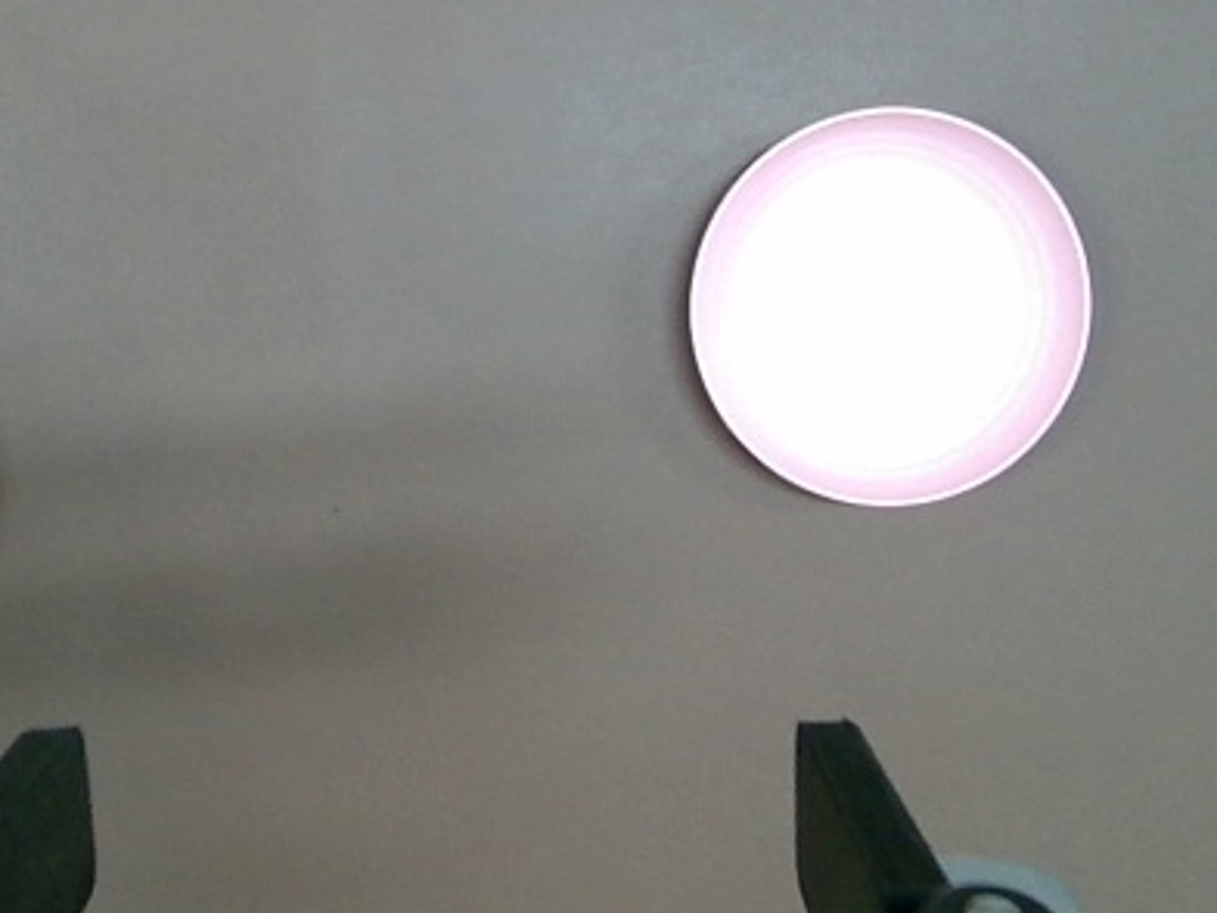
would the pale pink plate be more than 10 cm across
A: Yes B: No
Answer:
A
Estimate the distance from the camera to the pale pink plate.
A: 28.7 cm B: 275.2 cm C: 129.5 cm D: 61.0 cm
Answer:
D
